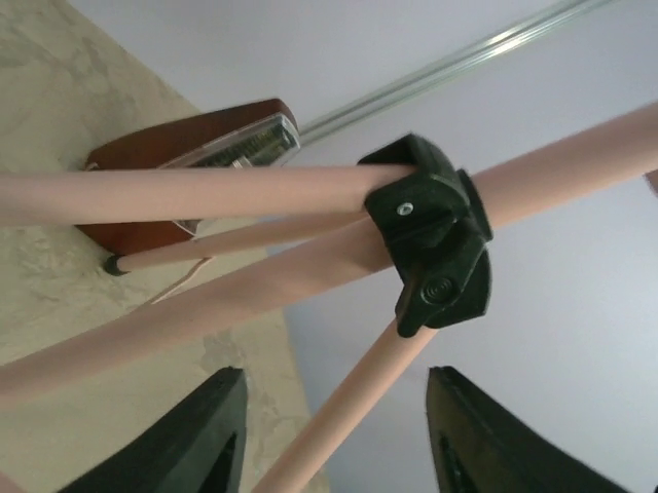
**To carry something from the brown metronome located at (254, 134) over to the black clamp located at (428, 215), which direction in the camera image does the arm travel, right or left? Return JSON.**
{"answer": "right"}

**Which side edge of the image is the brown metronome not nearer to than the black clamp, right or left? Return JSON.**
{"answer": "right"}

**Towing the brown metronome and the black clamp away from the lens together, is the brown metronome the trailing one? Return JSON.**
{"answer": "no"}

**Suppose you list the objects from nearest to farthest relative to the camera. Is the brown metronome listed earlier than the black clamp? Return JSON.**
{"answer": "no"}

